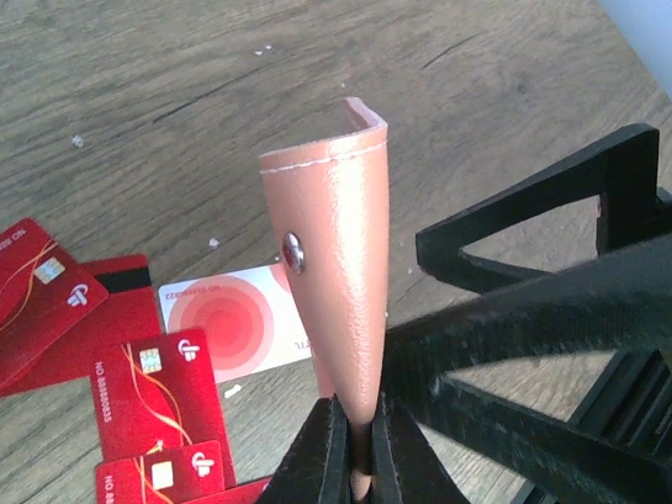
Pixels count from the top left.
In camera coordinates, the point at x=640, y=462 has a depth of 89 mm.
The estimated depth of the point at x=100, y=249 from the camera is 243 mm.
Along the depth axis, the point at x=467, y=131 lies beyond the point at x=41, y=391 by 127 mm.
